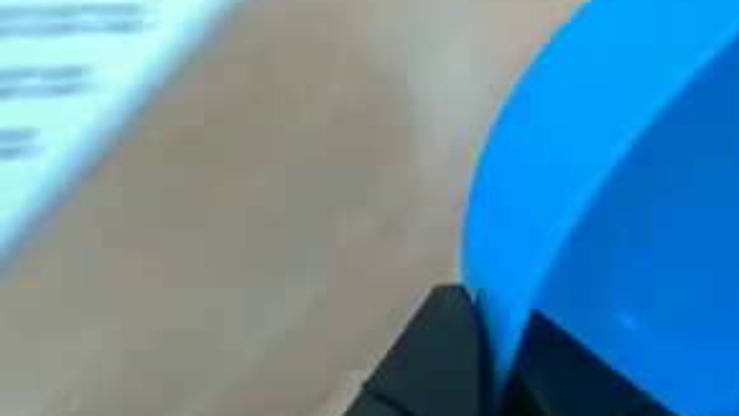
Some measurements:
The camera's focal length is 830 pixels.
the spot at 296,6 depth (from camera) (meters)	0.300
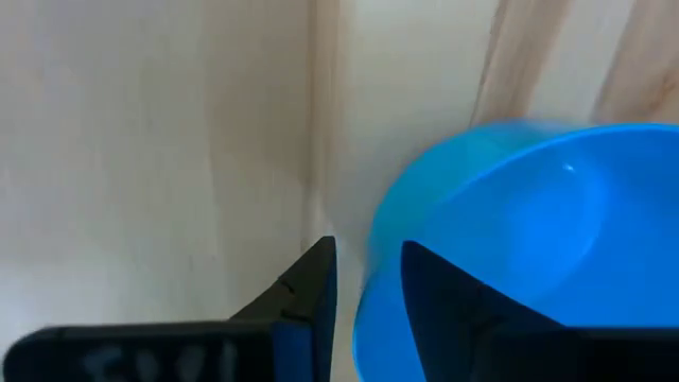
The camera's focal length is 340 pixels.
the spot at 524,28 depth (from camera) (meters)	0.105
